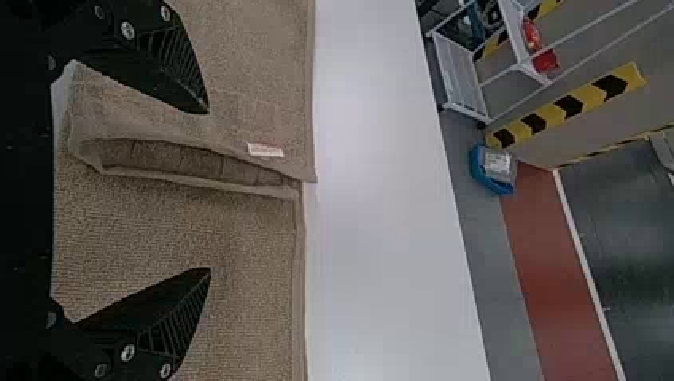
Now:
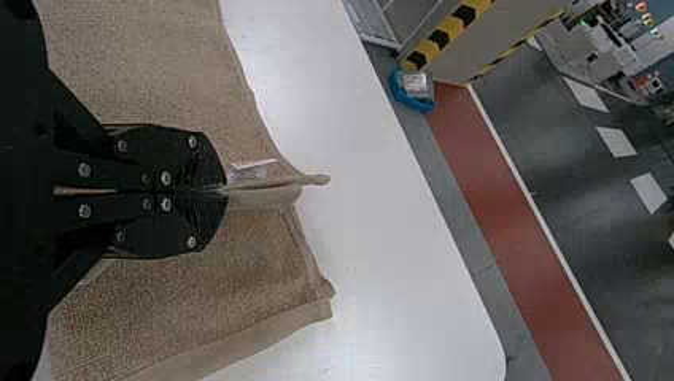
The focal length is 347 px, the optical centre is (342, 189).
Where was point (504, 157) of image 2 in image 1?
[579, 259]
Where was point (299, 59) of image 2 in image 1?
[383, 259]
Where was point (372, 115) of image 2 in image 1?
[453, 332]
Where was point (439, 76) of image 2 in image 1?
[524, 158]
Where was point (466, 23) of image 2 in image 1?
[569, 114]
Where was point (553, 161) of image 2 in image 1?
[638, 273]
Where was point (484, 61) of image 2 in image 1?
[579, 152]
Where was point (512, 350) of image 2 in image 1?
out of view
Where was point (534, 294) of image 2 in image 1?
out of view
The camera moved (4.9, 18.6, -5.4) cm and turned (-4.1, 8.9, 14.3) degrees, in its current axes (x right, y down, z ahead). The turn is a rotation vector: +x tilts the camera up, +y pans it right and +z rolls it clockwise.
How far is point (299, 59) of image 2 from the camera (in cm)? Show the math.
In image 1: (383, 259)
Lens distortion: small
Without the rotation = (383, 259) rotated by (4.1, -8.9, -14.3) degrees = (342, 228)
Shift in y = 228 − 59 = 169 px
Pixels from centre = 228 − 189 = 39 px
Depth = (focal length × move down − pixels from centre × move ahead) / shift = (347 × 18.6 − 39 × (-5.4)) / 169 = (6454.2 − (-210.6)) / 169 = 6664.8 / 169 = 39.4 cm
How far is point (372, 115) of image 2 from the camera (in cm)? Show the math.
In image 1: (453, 332)
Lens distortion: small
Without the rotation = (453, 332) rotated by (4.1, -8.9, -14.3) degrees = (421, 276)
Shift in y = 276 − 115 = 161 px
Pixels from centre = 276 − 189 = 87 px
Depth = (focal length × move down − pixels from centre × move ahead) / shift = (347 × 18.6 − 87 × (-5.4)) / 161 = (6454.2 − (-469.8)) / 161 = 6924 / 161 = 43.0 cm
